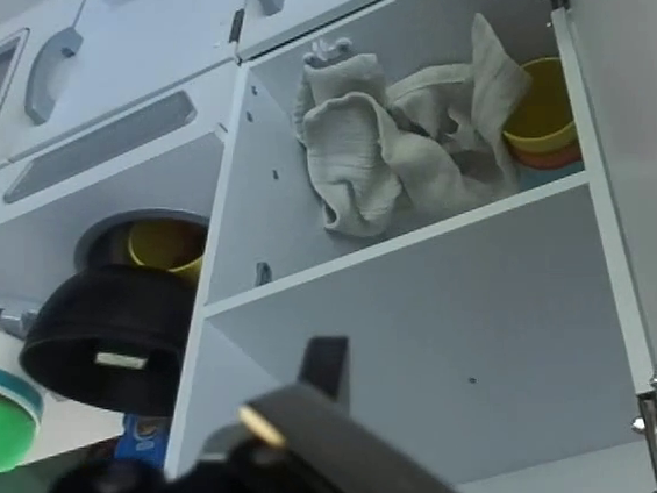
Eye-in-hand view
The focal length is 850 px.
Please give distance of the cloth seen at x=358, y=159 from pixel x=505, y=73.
around 5.3 inches
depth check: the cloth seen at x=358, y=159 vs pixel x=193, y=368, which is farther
the cloth seen at x=358, y=159
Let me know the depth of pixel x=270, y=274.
around 23.0 inches
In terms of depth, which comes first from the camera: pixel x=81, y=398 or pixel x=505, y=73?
pixel x=505, y=73
